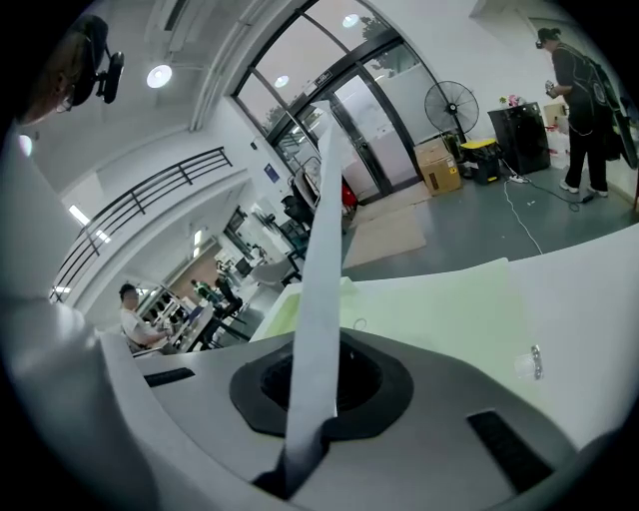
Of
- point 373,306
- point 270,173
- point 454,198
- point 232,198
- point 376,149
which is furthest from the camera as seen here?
point 232,198

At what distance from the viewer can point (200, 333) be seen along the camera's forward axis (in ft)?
3.283

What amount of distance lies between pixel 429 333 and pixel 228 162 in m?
5.062

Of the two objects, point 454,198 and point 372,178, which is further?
point 372,178

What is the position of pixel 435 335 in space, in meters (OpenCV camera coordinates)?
(0.159, 0.119, 0.175)

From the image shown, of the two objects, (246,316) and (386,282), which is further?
(246,316)

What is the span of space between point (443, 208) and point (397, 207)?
0.806 m

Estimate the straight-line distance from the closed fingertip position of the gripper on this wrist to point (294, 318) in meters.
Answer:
0.332

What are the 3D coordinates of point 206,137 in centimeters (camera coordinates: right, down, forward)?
(-341.7, -333.8, 298.5)

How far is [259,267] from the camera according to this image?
4.092 ft

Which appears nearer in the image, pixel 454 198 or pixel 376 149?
pixel 454 198

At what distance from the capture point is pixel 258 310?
2770 mm

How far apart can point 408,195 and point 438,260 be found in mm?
1710

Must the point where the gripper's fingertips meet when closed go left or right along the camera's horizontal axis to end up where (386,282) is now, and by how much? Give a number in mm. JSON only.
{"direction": "right", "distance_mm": 143}

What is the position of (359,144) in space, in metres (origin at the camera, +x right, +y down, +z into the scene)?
(0.643, -2.090, 2.474)

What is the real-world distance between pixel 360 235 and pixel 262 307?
233.2cm

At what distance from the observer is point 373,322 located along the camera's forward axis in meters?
0.263

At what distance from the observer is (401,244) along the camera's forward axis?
1555mm

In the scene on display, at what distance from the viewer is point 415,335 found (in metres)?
0.196

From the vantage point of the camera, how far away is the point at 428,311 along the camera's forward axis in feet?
0.695

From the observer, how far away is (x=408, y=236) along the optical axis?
158.4cm

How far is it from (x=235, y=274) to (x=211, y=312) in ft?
15.602

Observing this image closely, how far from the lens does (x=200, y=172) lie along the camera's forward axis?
9.290 ft

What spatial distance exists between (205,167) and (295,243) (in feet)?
10.203

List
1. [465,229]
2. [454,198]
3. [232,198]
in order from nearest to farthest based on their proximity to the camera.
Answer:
1. [465,229]
2. [454,198]
3. [232,198]

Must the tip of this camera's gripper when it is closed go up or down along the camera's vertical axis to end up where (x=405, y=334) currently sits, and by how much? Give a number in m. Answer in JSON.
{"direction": "down", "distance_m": 0.075}

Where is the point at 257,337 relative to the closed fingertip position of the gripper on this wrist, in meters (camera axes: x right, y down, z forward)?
(-0.173, 0.166, 0.239)
